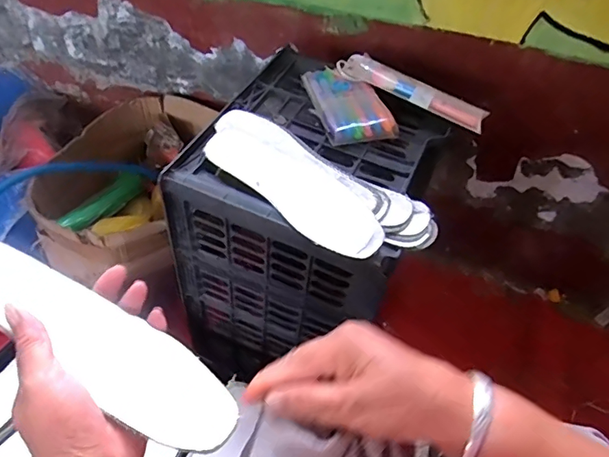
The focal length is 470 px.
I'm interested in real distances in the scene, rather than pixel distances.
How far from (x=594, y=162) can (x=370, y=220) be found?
0.55 m

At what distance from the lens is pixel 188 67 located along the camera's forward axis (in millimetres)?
930

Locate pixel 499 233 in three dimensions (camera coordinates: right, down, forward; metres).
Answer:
(0.402, 0.010, 0.994)

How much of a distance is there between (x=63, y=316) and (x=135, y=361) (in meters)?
0.06

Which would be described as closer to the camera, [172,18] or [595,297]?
[172,18]

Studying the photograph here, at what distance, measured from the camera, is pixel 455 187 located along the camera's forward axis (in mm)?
949

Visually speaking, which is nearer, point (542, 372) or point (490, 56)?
point (490, 56)

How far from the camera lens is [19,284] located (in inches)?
12.68

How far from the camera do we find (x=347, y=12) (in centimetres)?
77.2

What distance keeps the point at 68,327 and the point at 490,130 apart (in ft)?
2.45

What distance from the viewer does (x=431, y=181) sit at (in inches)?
37.66

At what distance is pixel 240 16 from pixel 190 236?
1.429 feet

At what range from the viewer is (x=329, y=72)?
0.65 meters

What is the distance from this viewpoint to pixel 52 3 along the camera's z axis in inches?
35.99

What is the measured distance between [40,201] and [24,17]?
1.527ft

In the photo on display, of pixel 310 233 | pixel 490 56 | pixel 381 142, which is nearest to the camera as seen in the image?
pixel 310 233

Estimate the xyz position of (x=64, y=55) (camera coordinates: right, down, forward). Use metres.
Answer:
(-0.519, -0.372, 0.998)

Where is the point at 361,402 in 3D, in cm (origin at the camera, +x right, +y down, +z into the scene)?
(3.3, 10.1, 27.4)

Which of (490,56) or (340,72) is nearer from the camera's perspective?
(340,72)

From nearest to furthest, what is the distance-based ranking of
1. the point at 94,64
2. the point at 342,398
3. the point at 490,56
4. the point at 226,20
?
the point at 342,398 < the point at 490,56 < the point at 226,20 < the point at 94,64

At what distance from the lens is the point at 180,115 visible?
97.0 cm

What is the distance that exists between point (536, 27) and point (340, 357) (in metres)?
0.67

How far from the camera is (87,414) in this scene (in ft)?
0.90
